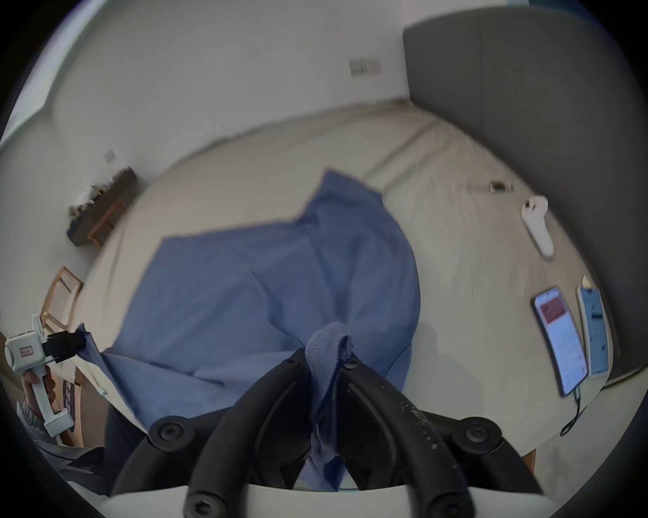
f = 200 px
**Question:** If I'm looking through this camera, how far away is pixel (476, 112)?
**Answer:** 432 mm

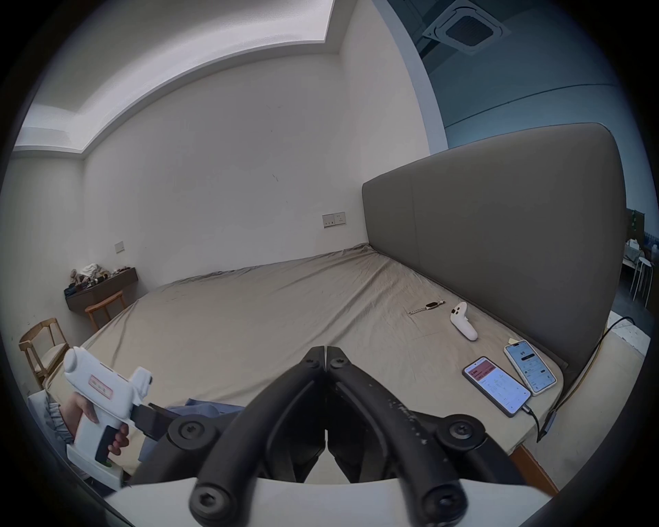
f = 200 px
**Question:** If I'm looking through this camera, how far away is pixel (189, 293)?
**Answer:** 1094 mm

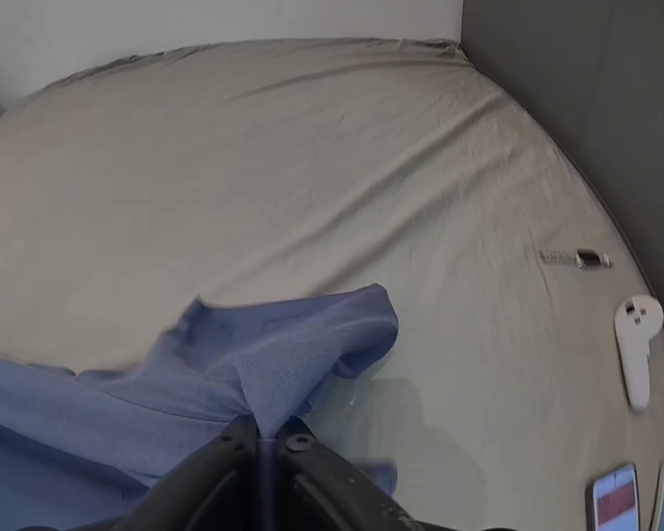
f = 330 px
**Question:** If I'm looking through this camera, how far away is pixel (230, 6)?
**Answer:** 887 mm

